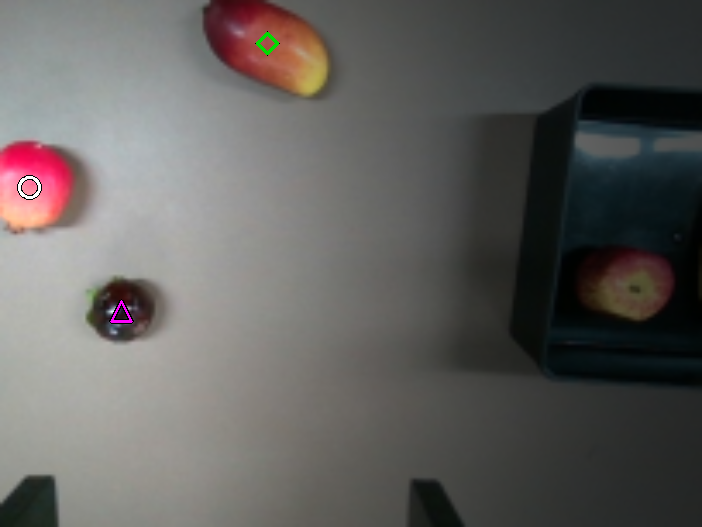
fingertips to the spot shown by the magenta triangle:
42 centimetres
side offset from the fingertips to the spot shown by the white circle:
20 centimetres to the left
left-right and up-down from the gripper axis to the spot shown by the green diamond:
1 centimetre to the right / 24 centimetres up
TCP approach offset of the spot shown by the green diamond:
37 centimetres
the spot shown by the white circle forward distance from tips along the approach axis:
37 centimetres
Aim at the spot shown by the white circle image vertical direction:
up
